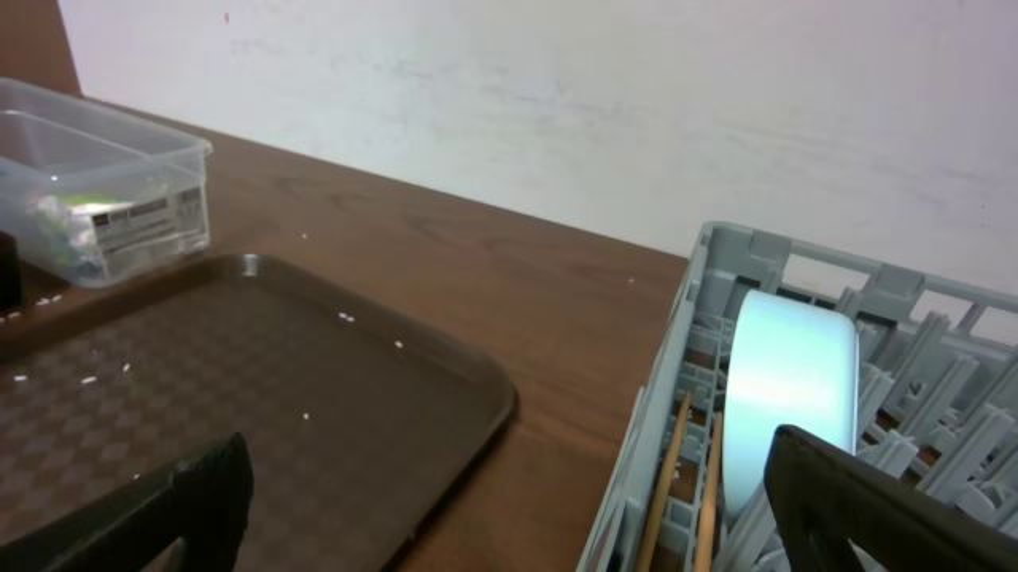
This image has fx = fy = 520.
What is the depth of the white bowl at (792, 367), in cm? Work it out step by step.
Physical size ≈ 5.3 cm
Opposite edges: (726, 403), (854, 410)
Size in the image = √((854 - 726)² + (410 - 403)²) = 128 px
Distance from the camera = focal length · physical size / size in the image = 520 · 5.3 / 128 = 21.5 cm
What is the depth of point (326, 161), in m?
0.733
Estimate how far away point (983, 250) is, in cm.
48.8
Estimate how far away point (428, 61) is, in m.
0.618
